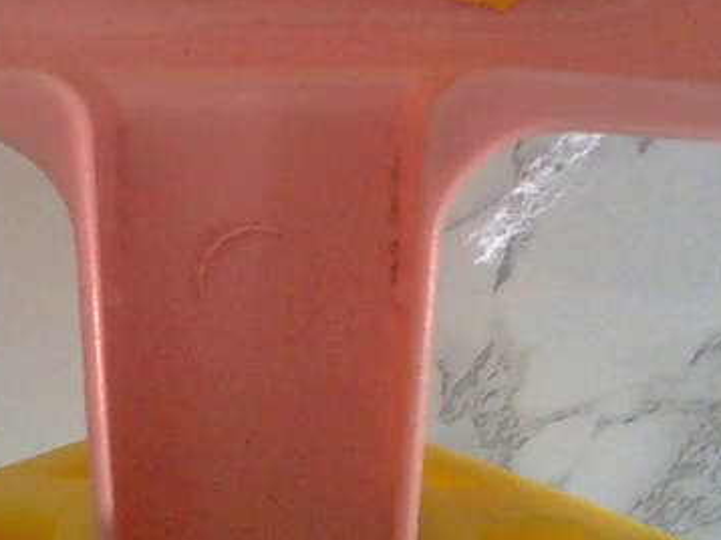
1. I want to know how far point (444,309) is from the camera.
Somewhere near 12.5 cm.
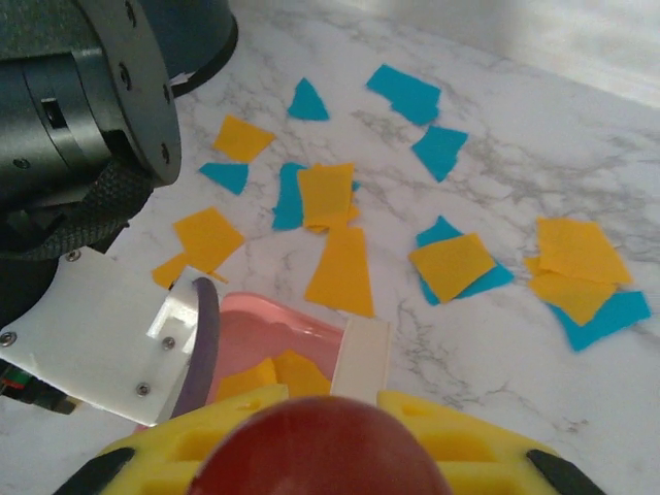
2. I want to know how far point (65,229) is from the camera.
Somewhere near 10.3 cm.
